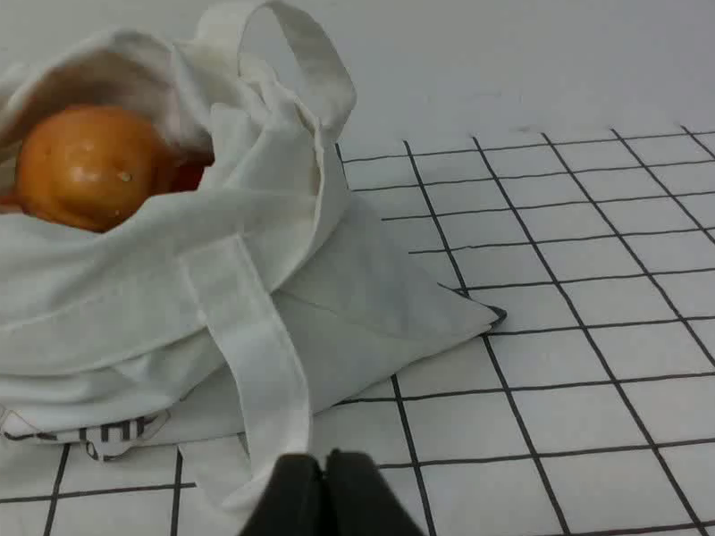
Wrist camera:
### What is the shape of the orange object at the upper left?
Rounded, roughly spherical.

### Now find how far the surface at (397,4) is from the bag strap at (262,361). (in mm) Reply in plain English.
Close to 322mm.

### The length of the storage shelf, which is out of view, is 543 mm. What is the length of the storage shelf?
The length of the storage shelf is 543 mm.

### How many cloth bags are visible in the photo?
There is one cloth bag visible.

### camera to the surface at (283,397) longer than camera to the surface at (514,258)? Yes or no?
no

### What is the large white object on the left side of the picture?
It is a white fabric bag with straps.

